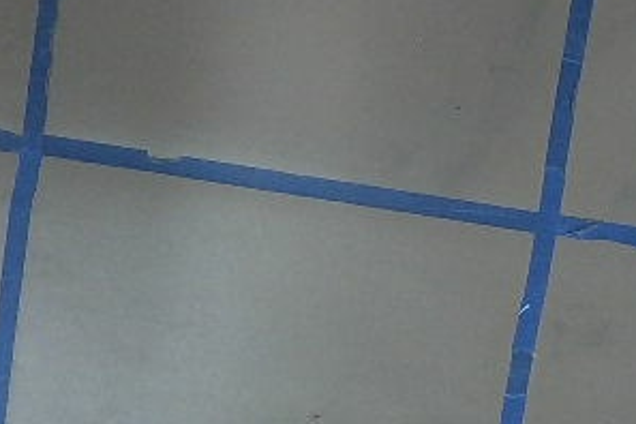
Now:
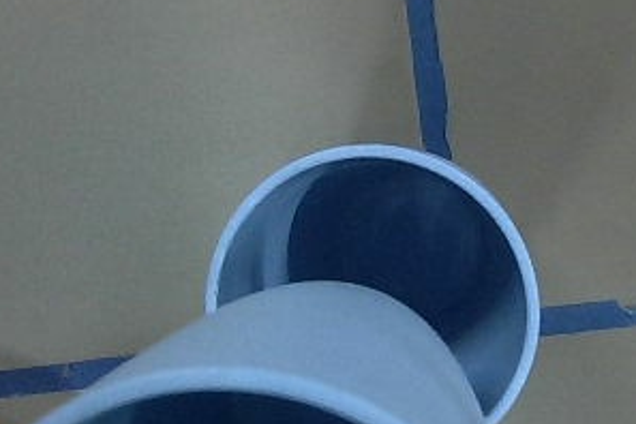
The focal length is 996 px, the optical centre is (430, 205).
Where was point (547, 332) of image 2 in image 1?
[90, 160]
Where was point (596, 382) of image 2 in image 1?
[119, 204]
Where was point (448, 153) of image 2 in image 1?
[56, 14]
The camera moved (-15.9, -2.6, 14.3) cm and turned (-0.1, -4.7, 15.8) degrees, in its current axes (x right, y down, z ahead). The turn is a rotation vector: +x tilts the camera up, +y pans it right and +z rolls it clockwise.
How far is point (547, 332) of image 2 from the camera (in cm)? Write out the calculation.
Match in image 1: (90, 160)
Lens distortion: small
Without the rotation = (90, 160) rotated by (0.1, 4.7, -15.8) degrees = (178, 240)
Parallax in x = 178 − 547 = -369 px
Pixels from centre = 178 − 430 = -252 px
Depth = (focal length × move right − pixels from centre × move ahead) / parallax = (996 × (-15.9) − (-252) × 14.3) / (-369) = (-15836.4 − (-3603.6)) / (-369) = -12232.8 / (-369) = 33.2 cm
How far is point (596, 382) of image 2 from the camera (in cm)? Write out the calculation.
Match in image 1: (119, 204)
Lens distortion: small
Without the rotation = (119, 204) rotated by (0.1, 4.7, -15.8) degrees = (217, 274)
Parallax in x = 217 − 596 = -379 px
Pixels from centre = 217 − 430 = -213 px
Depth = (focal length × move right − pixels from centre × move ahead) / parallax = (996 × (-15.9) − (-213) × 14.3) / (-379) = (-15836.4 − (-3045.9)) / (-379) = -12790.5 / (-379) = 33.7 cm
